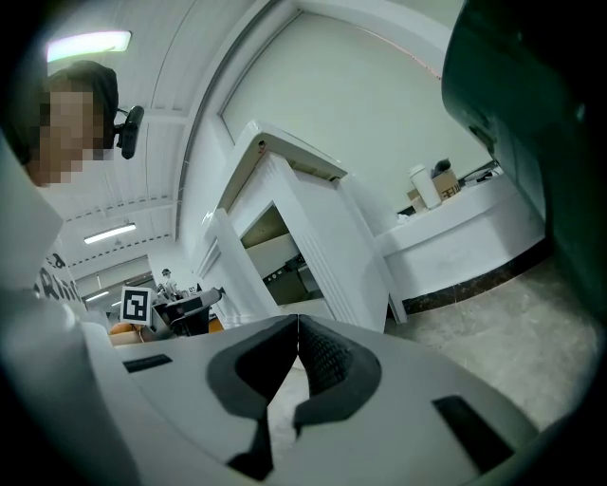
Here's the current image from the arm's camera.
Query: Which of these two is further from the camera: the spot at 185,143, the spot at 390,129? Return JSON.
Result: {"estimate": "spot at 185,143"}
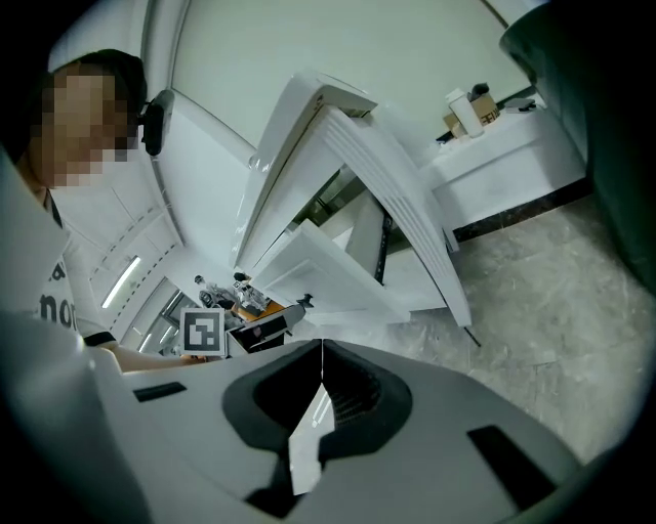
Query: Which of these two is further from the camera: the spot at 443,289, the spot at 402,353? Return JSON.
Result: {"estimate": "spot at 402,353"}
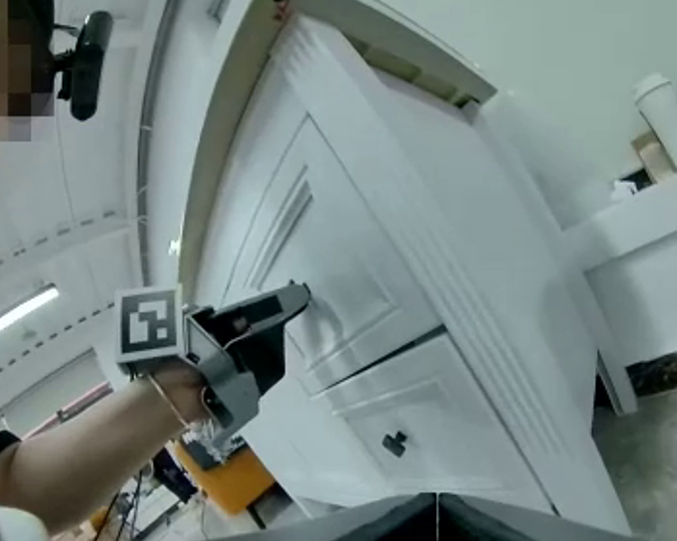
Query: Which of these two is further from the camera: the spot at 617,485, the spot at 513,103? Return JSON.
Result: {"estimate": "spot at 513,103"}
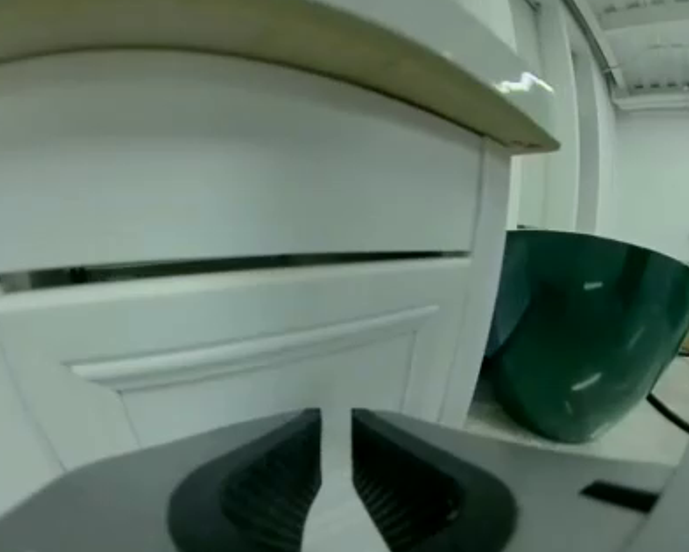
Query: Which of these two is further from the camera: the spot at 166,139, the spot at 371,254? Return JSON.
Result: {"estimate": "spot at 371,254"}
